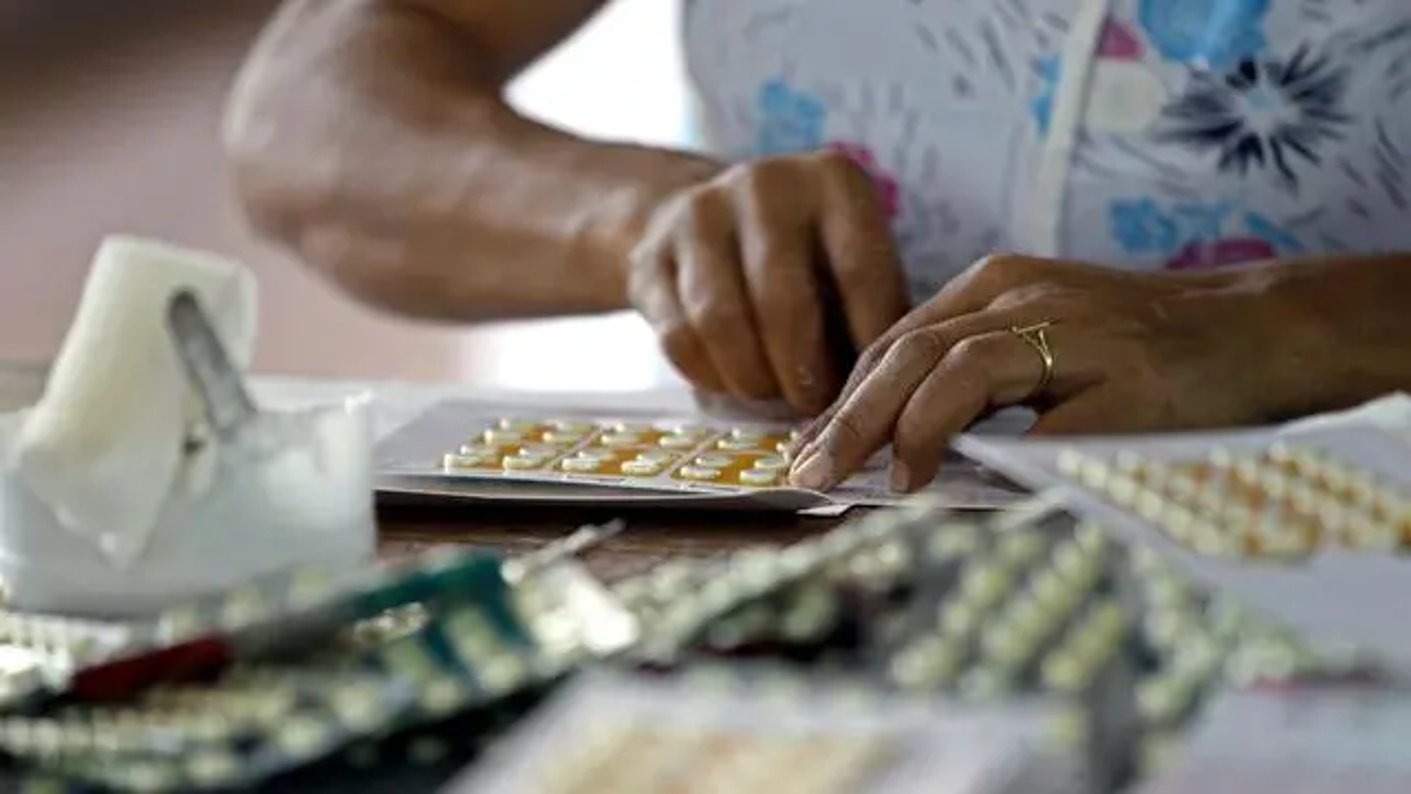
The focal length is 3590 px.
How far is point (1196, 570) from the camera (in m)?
0.863
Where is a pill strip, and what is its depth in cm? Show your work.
Position in the image: (627, 455)
Edge pixels: (446, 455), (785, 459)
Apparent size = √((785 − 446)² + (459 − 455)²) = 339 px
Actual size ≈ 10.6 cm
Distance from the camera = focal length × actual size / apparent size = 3590 × 10.6 / 339 = 112.3 cm
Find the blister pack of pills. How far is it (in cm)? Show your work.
Position in the image: (636, 459)
Edge pixels: (380, 446), (1019, 495)
Apparent size = √((1019 − 380)² + (495 − 446)²) = 641 px
Actual size ≈ 19.9 cm
Distance from the camera = focal length × actual size / apparent size = 3590 × 19.9 / 641 = 111.5 cm
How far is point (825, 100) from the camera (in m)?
1.560
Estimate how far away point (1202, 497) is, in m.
0.919
